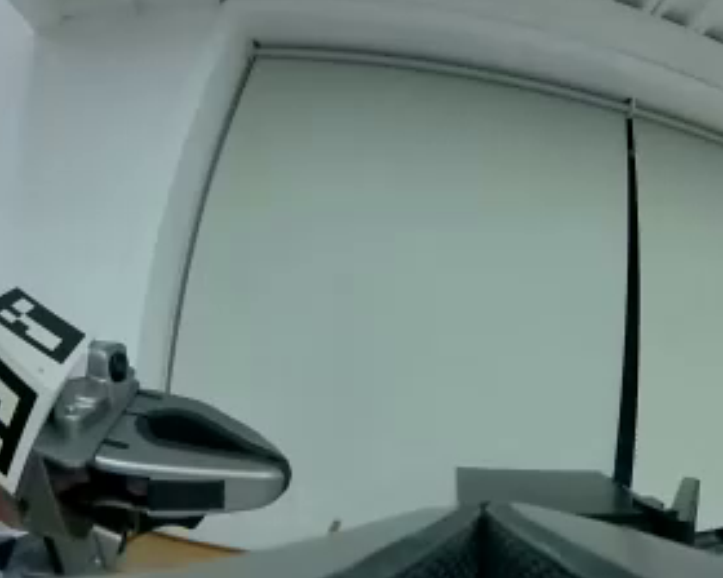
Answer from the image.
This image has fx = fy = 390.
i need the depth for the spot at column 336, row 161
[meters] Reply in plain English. I'd say 1.61 meters.
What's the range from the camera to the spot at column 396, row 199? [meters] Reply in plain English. It's about 1.55 meters away.
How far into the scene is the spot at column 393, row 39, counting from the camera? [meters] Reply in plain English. It's roughly 1.61 meters from the lens.
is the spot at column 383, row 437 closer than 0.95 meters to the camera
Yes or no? no
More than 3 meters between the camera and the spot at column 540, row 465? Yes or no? no
